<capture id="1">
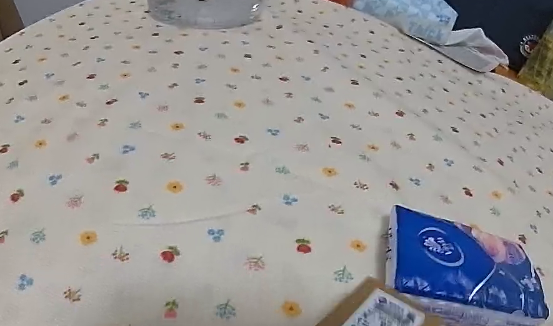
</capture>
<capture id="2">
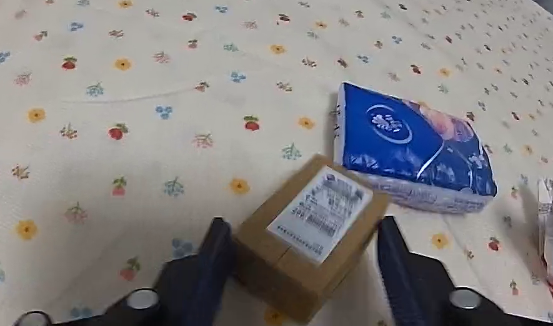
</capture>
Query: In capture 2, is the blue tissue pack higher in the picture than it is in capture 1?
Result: yes
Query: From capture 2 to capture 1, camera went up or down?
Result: up
